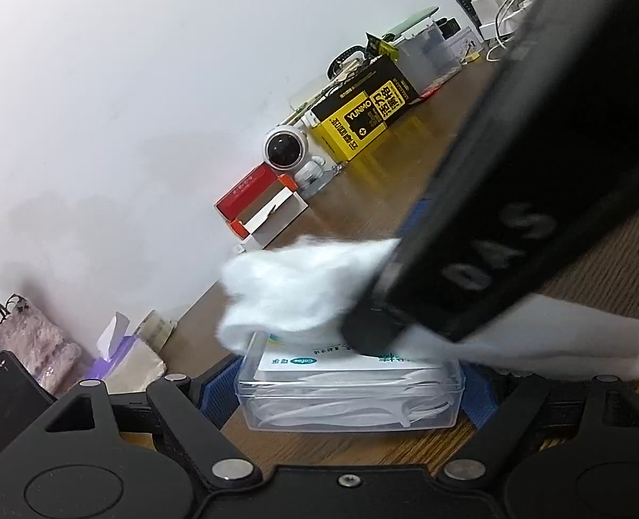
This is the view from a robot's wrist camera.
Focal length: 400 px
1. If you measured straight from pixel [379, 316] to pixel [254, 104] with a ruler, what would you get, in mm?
656
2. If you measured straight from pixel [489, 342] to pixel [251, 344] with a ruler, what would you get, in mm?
80
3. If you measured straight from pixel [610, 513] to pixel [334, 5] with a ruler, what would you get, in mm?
845
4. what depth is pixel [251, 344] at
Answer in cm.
13.5
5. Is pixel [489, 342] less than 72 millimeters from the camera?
no
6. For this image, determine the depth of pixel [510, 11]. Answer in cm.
59.4
